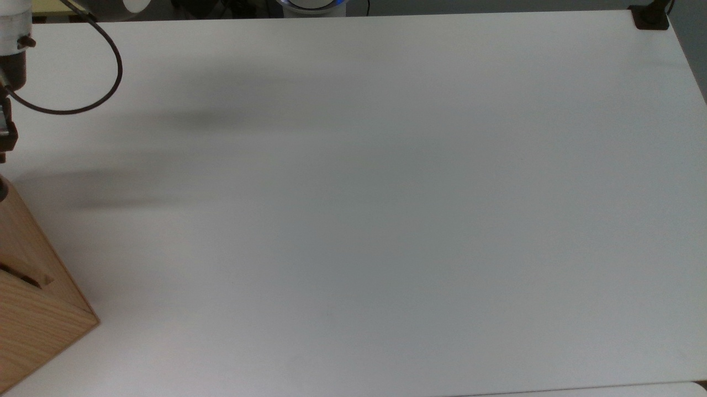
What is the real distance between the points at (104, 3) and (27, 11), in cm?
8.4
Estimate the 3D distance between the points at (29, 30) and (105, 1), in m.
0.101
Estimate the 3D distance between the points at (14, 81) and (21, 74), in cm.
1.4
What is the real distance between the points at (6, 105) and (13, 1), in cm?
13.0
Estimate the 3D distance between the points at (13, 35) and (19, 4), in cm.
3.4
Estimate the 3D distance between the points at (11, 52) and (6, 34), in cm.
2.3
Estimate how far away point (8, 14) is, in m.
0.518
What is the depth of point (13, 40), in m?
0.537
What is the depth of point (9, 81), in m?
0.570
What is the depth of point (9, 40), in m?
0.533
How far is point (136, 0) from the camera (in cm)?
55.5
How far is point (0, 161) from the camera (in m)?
0.650
